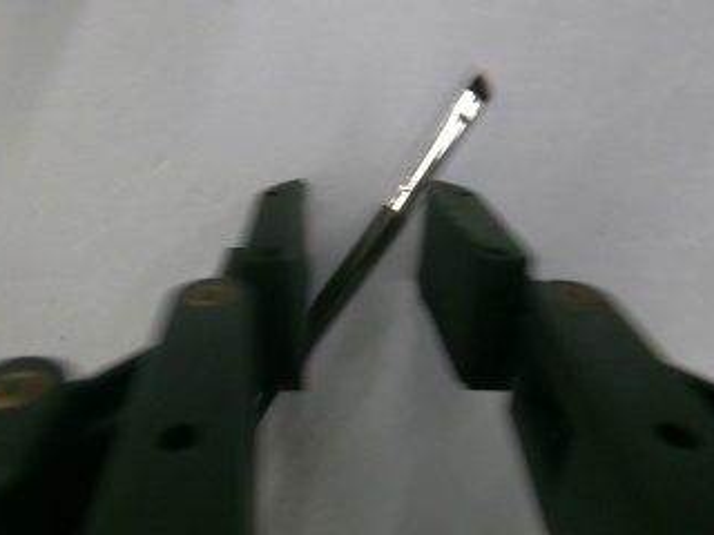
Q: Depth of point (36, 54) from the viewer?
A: 10.0 centimeters
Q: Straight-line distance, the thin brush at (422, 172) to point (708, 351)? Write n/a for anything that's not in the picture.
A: 7.9 centimeters
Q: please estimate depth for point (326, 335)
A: 10.9 centimeters
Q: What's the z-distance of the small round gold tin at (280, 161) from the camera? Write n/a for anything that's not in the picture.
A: n/a
